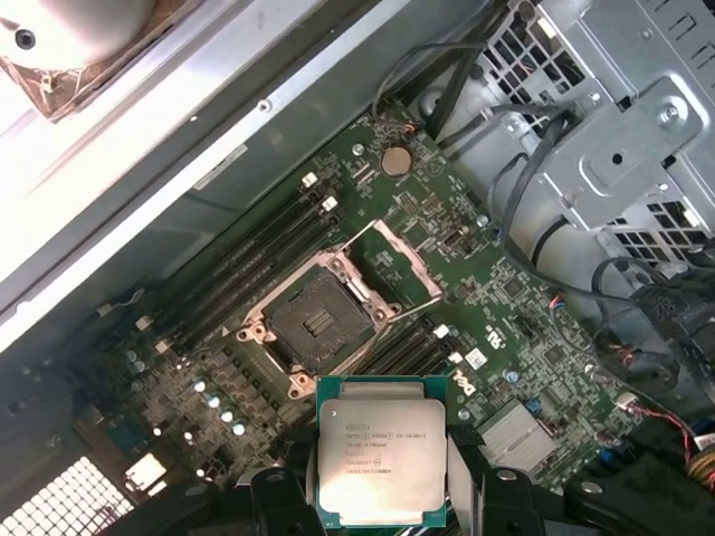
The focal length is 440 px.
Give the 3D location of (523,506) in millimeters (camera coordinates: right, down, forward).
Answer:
(36, 50, 94)

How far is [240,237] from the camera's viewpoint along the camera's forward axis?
30.8 cm

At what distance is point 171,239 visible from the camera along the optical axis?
0.25 meters

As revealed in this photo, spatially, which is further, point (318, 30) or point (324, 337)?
point (324, 337)

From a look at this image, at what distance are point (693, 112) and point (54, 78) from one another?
41.0 centimetres

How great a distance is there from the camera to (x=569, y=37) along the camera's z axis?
0.23m

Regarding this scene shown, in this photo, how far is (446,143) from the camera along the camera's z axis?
324 mm

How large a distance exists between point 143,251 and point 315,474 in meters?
0.15

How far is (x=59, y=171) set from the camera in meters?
0.33

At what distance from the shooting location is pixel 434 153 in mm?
312

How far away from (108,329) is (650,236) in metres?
0.37

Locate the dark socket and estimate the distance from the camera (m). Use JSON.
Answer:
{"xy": [310, 324], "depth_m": 0.315}

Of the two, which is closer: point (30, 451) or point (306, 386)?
point (30, 451)

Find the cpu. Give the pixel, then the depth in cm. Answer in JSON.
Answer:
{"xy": [383, 451], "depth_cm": 14.4}

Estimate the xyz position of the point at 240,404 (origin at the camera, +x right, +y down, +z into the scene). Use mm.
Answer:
(-84, 95, 319)

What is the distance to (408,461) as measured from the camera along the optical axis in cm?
14.4

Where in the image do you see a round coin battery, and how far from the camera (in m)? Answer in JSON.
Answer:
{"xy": [394, 159], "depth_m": 0.305}

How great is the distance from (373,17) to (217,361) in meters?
0.24

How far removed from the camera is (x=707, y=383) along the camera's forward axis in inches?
9.79

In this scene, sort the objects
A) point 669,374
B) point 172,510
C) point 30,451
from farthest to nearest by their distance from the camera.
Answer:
point 669,374 → point 30,451 → point 172,510
